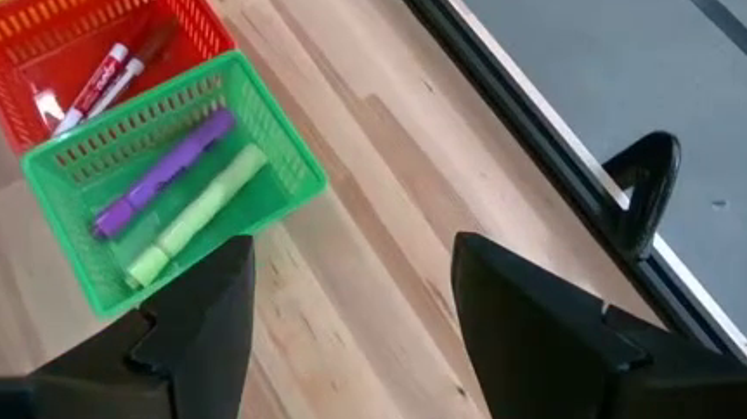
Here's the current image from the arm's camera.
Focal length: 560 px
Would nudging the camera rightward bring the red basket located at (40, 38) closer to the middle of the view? no
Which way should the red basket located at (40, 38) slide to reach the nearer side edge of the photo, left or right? left
